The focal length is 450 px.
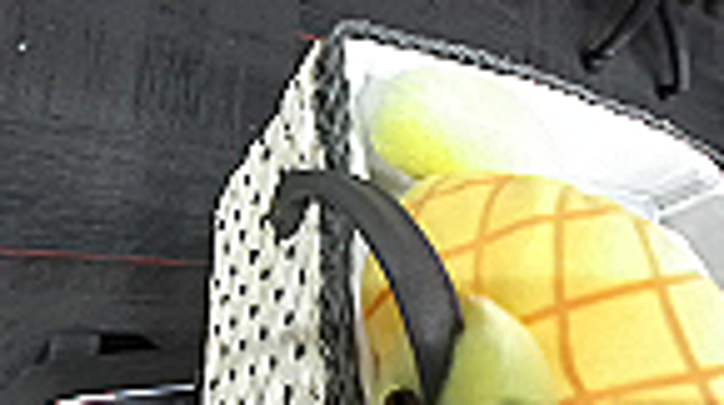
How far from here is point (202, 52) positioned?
0.758 m

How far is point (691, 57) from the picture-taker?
1.696 metres

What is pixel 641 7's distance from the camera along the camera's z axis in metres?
1.294

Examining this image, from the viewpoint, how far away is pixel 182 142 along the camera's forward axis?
723mm

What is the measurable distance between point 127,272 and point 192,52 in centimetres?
37.1

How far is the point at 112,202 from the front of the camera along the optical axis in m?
0.661

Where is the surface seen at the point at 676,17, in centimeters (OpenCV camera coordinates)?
(96.0, -56.4, 138.4)

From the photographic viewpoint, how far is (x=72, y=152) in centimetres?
64.3

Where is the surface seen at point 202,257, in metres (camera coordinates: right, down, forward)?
(-0.259, 0.089, 0.720)

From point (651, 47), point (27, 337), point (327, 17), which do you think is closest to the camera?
point (27, 337)

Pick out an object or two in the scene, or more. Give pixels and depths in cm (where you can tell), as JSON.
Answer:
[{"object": "floor", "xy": [82, 157], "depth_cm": 64.8}, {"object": "dark curved handle", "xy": [381, 257]}, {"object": "plush pineapple", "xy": [571, 297]}]

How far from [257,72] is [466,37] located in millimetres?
549

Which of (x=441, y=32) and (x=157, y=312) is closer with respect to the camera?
(x=157, y=312)

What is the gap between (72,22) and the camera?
2.174 feet

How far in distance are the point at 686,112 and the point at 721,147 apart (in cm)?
26.9

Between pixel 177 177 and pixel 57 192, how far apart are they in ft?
0.533

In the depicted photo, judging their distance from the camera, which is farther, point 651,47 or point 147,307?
point 651,47

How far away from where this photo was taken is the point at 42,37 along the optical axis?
2.102ft
